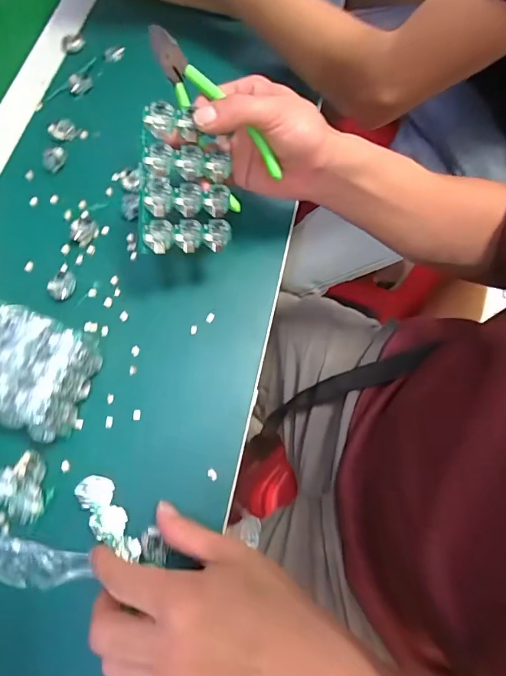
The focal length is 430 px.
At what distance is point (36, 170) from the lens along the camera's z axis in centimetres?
39.8

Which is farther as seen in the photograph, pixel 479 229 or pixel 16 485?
pixel 479 229

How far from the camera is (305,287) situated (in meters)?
0.67

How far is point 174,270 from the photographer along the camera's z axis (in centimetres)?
38.4

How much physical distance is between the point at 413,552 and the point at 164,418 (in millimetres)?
222

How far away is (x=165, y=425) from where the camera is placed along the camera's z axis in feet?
1.14

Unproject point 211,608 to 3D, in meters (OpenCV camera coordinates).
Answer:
(-0.025, 0.150, 0.248)

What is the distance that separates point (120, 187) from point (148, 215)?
11.5 centimetres

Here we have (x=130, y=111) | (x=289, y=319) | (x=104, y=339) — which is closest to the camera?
(x=104, y=339)

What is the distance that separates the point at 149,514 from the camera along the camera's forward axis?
1.045ft

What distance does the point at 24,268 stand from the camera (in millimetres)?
368

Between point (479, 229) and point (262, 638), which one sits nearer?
point (262, 638)

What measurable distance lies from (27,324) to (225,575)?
222 mm

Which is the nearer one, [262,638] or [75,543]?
[262,638]

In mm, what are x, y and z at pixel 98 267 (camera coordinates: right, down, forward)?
(-144, -65, 376)

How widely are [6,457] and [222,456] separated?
0.17 m

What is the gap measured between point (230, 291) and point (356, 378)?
188 millimetres

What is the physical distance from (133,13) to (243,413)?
48.9 cm

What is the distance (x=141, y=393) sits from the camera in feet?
1.15

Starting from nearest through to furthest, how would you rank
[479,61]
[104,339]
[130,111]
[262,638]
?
[262,638], [104,339], [479,61], [130,111]

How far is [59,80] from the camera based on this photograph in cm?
43.9

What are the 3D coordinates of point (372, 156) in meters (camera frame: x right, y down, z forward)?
(0.091, -0.143, 0.341)

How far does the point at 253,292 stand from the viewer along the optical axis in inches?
15.12
